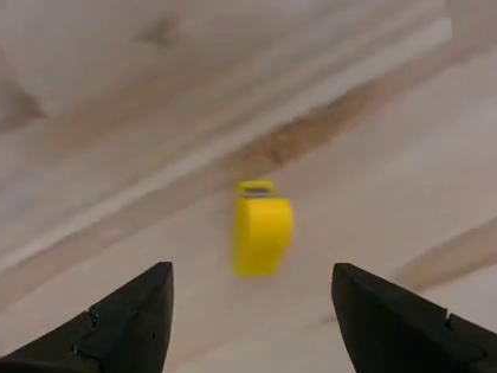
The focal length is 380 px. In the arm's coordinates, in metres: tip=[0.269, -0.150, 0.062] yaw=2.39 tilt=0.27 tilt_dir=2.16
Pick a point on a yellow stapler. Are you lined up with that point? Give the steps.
Yellow stapler: pixel (263, 208)
Where the gripper would land: (203, 205)
Gap right in the image: about 0.018 m
Gap up in the image: about 0.006 m
Image right, in the arm's axes = (cos(yaw), sin(yaw)) = (cos(2.39), sin(2.39)) = (-0.731, 0.683)
Image up, in the arm's axes = (-sin(yaw), cos(yaw)) = (-0.683, -0.731)
Move = gap right * image right + gap up * image up = 0.018 * (-0.731, 0.683) + 0.006 * (-0.683, -0.731) = (-0.017, 0.008) m
Goal = tip + move = (0.269, -0.150) + (-0.017, 0.008) = (0.252, -0.142) m
Distance to move = sqrt((-0.017)^2 + 0.008^2) = 0.019 m
Lined up (within 0.02 m)? 0.019 < 0.02, so yes
